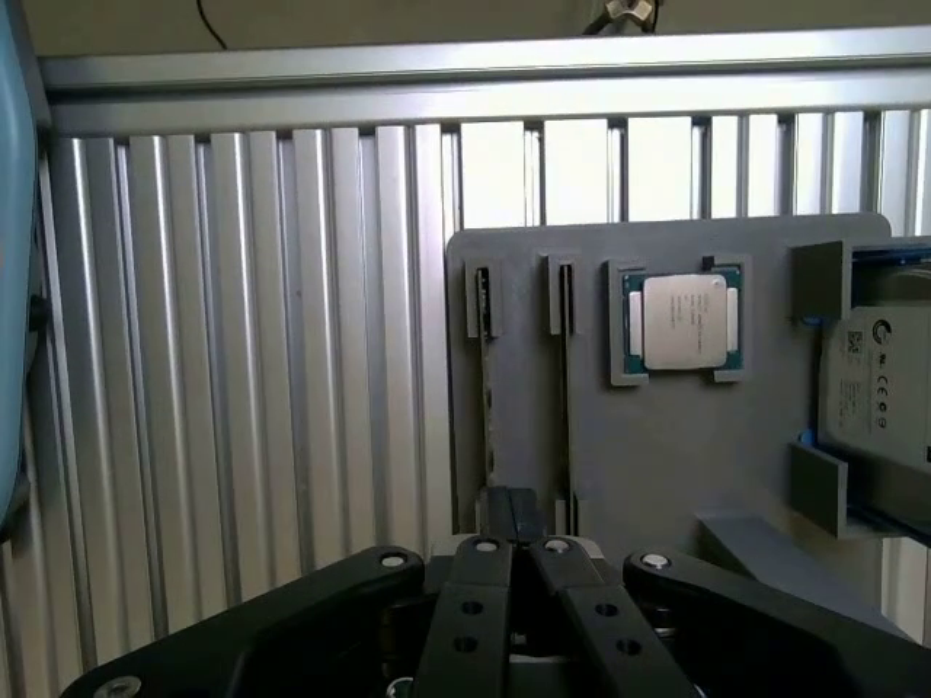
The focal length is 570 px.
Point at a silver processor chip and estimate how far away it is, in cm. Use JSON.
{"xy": [687, 304], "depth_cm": 25.7}
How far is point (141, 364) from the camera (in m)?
0.287
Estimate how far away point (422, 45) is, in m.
0.269
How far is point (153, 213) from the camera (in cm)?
28.0
